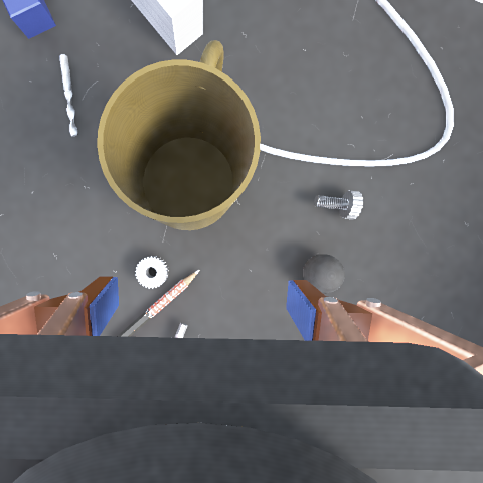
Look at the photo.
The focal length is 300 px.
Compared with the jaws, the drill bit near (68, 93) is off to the left.
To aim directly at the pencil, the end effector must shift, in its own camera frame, down.
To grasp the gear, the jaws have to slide left.
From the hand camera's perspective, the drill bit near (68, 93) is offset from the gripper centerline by 11.8 cm up.
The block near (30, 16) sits 27.4 cm from the gripper's fingertips.
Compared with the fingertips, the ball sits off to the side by 9.4 cm right.
